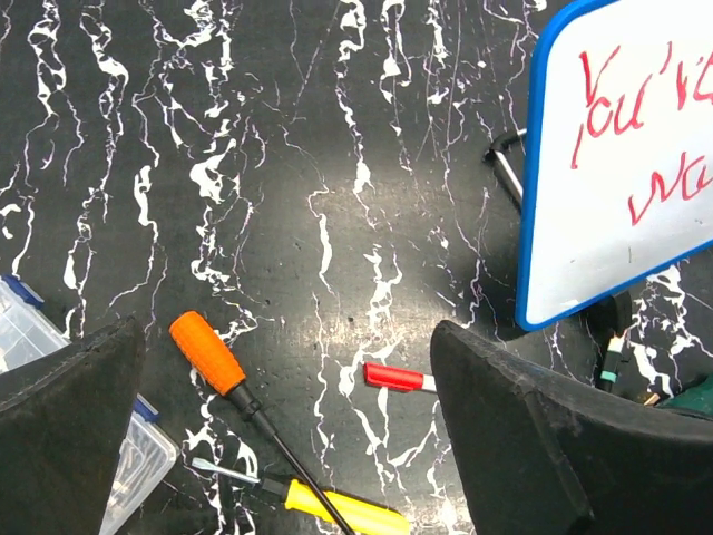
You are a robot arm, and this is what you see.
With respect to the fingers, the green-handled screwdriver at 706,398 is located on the right.
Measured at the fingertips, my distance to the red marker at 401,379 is 22 cm.
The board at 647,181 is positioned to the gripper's right.
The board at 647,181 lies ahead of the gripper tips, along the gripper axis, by 14 cm.
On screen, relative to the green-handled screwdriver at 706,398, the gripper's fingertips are higher.
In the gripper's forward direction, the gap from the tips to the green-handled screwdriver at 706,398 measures 6 cm.
